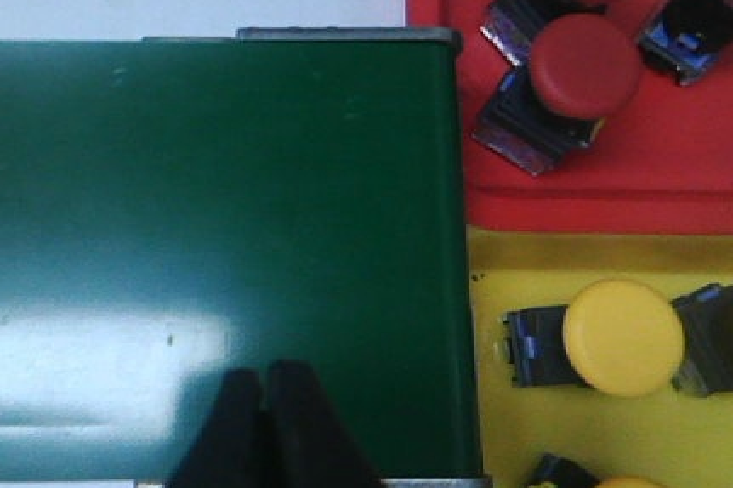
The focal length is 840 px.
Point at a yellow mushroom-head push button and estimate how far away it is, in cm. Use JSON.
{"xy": [621, 327], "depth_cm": 26.6}
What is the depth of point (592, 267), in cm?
34.2
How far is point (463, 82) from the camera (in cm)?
35.9
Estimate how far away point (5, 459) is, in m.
0.261
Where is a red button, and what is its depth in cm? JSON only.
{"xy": [584, 63], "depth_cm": 28.4}
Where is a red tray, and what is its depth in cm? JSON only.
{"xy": [716, 155], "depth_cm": 35.8}
